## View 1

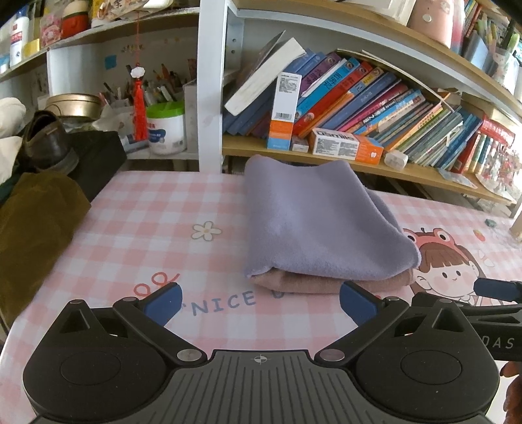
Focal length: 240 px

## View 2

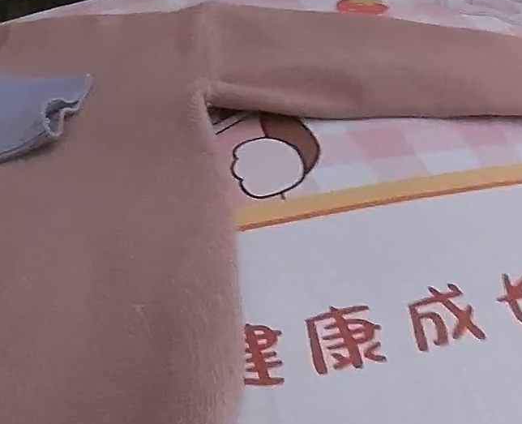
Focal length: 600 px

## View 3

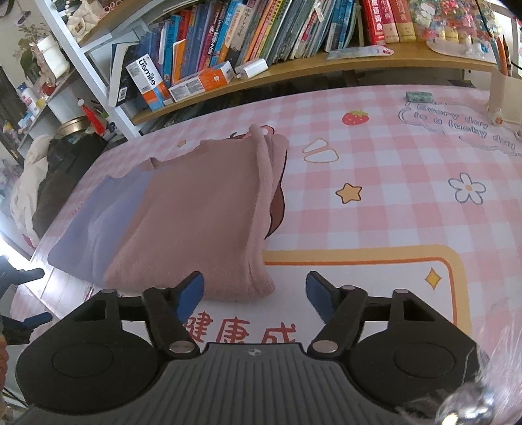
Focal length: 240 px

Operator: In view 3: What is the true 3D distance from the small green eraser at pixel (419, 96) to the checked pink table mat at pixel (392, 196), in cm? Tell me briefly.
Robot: Around 20.3 centimeters, point to point.
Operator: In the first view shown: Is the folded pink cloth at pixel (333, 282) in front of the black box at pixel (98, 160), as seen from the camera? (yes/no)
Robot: Yes.
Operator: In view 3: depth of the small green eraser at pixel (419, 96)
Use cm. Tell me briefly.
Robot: Somewhere near 26.0 centimeters.
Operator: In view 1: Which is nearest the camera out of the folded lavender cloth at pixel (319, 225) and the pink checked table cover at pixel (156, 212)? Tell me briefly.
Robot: The closer one is the folded lavender cloth.
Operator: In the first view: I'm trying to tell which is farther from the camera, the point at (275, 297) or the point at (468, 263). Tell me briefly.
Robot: The point at (468, 263), I'd say.
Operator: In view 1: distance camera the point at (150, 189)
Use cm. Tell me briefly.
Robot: Roughly 37.4 centimeters.
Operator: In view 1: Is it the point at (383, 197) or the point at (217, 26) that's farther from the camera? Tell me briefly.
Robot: It's the point at (383, 197).
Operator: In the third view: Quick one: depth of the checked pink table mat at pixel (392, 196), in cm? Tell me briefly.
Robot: Roughly 19.8 centimeters from the viewpoint.
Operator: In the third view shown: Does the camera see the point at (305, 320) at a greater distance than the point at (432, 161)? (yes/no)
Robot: No.
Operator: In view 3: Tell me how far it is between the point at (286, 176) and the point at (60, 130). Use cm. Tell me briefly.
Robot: ~86.8 centimeters
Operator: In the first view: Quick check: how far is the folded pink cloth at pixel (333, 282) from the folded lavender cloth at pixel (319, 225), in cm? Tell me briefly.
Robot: It's about 6.3 centimeters.
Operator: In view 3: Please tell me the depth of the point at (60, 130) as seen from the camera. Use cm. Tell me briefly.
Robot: It's about 63.0 centimeters away.
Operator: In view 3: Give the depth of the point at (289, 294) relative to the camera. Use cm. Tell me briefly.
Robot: It's about 18.2 centimeters away.
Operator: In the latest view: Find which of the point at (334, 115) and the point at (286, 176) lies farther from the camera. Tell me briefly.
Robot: It's the point at (334, 115).
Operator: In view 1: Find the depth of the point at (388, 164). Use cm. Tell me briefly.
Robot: That's 45.3 centimeters.
